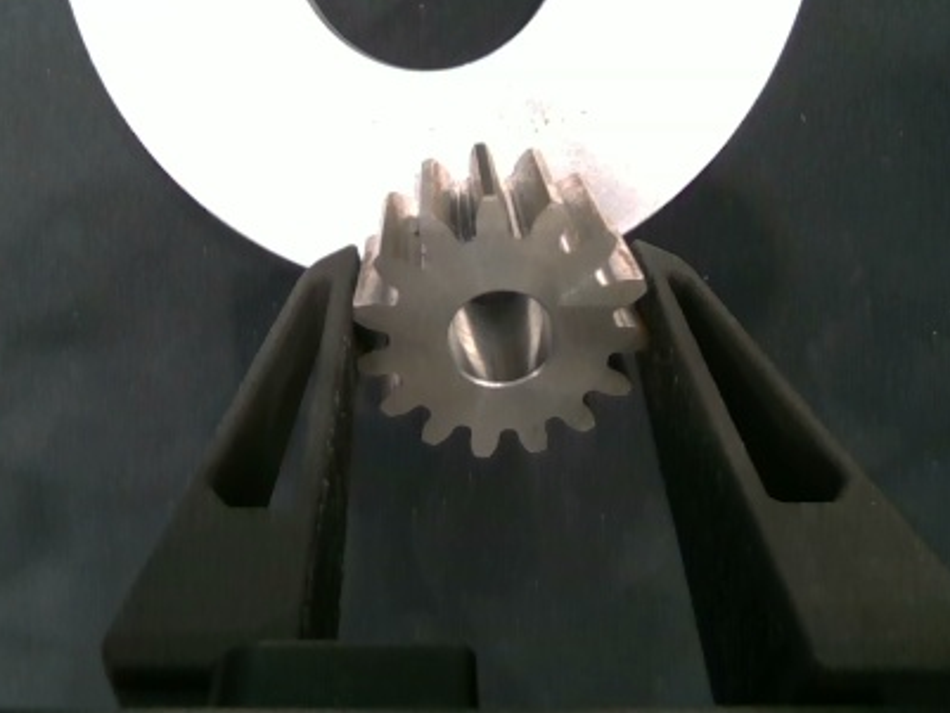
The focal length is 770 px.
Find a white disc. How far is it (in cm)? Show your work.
Location: (176, 93)
Edges: (98, 72), (771, 72)
Span in the image = 771 - 98 = 673 px
Actual span: about 12.7 cm
Distance from the camera = focal length * actual span / span in the image = 770 * 12.7 / 673 = 14.5 cm
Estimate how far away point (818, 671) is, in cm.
6.3
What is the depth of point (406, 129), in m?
0.148
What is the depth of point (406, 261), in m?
0.104
